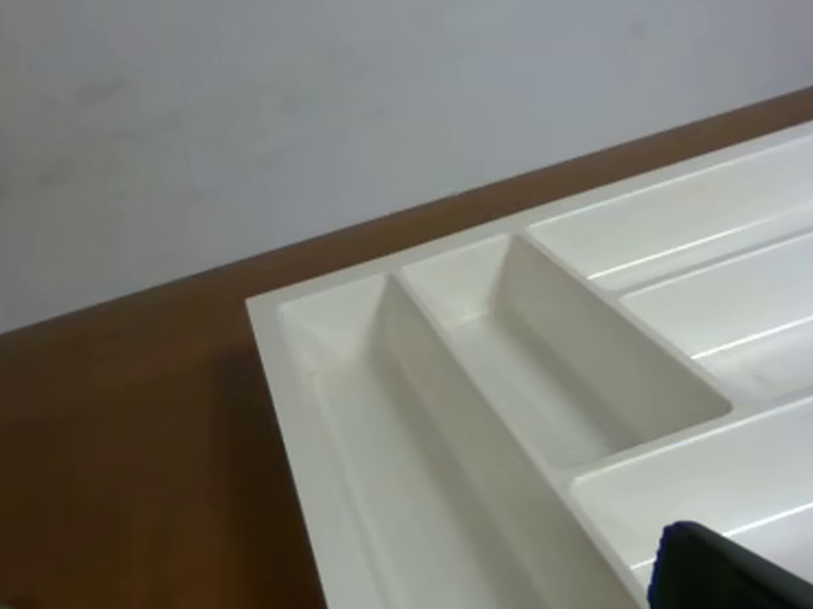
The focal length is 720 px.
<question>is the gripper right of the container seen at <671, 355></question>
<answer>No.</answer>
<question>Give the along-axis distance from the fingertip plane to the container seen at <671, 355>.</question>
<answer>Approx. 199 millimeters.</answer>
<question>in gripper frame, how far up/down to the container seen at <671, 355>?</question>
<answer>81 millimeters down.</answer>
